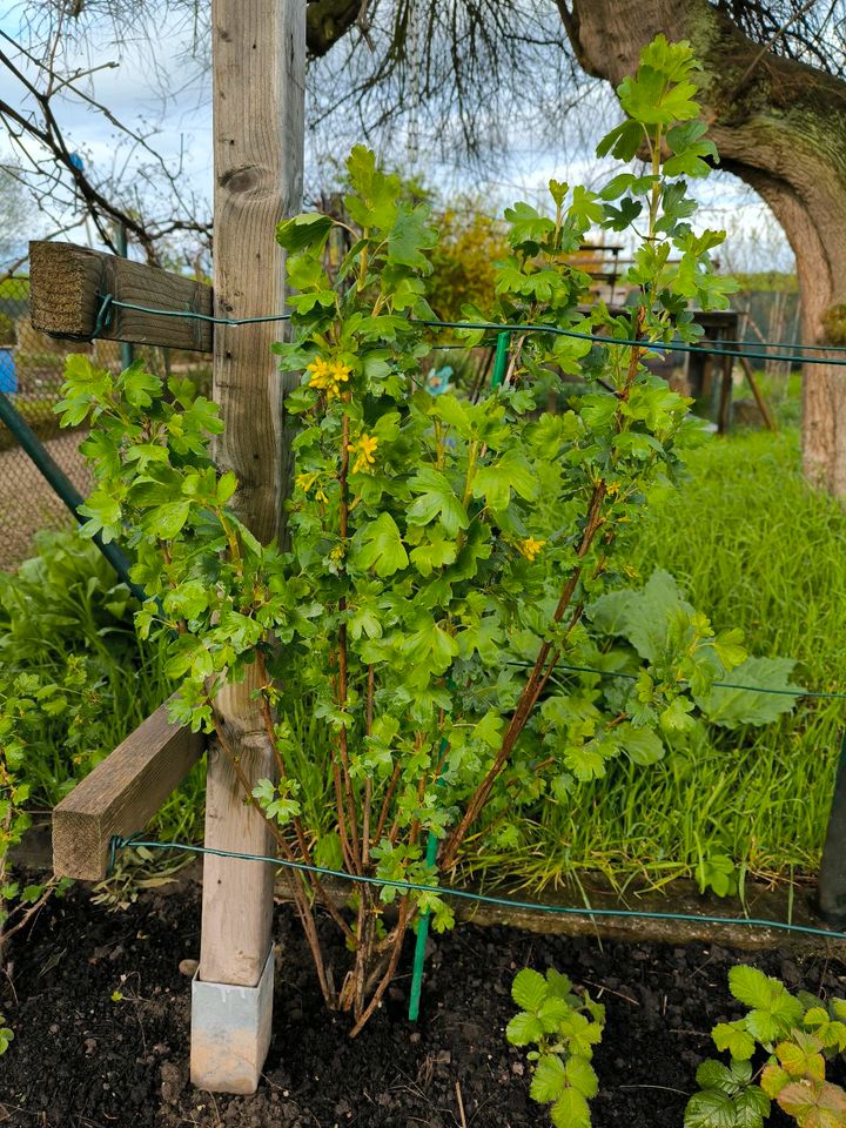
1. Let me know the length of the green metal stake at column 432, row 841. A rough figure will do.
0.9 metres
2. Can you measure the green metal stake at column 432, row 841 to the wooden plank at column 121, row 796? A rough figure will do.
0.4 metres
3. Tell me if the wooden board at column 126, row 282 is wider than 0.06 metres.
Yes
